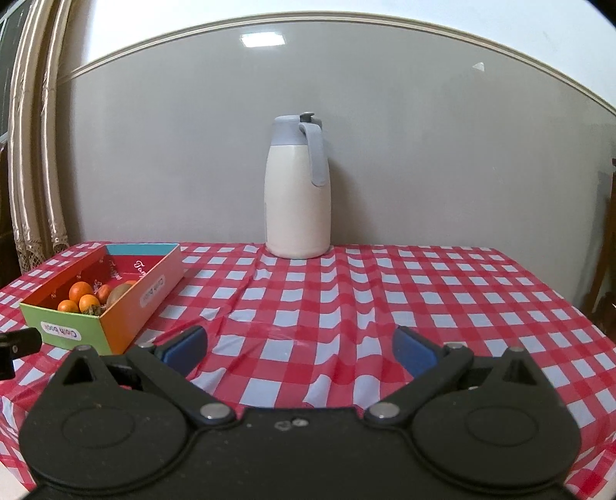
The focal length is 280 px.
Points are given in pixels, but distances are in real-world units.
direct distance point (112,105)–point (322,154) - 0.623 meters
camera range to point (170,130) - 0.601 meters
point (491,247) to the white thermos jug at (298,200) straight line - 0.529 meters
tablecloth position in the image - (423,300)
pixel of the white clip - Not visible
